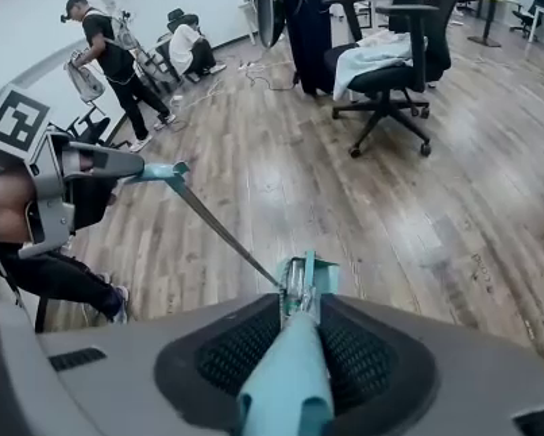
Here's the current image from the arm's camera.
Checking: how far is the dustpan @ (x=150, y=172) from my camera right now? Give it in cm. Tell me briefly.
Estimated at 26.4 centimetres.
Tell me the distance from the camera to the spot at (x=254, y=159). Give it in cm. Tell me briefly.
Approximately 130.2 centimetres.
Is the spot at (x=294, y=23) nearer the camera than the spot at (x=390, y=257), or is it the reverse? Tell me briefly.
The spot at (x=390, y=257).
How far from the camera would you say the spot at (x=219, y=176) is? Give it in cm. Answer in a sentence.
It's 133.7 centimetres away.
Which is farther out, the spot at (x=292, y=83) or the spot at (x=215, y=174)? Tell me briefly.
Farther: the spot at (x=292, y=83)
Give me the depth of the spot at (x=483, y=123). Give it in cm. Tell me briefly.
Estimated at 83.2 centimetres.
